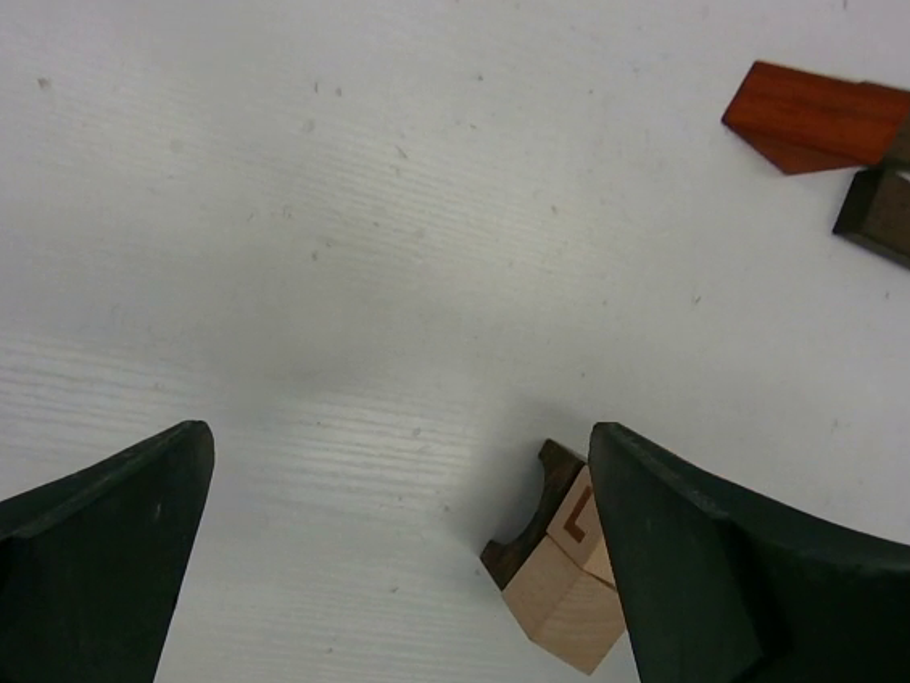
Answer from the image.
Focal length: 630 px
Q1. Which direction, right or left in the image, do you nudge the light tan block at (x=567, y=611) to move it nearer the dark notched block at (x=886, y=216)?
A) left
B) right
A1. B

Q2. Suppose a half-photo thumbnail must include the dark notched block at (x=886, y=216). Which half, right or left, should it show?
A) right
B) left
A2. A

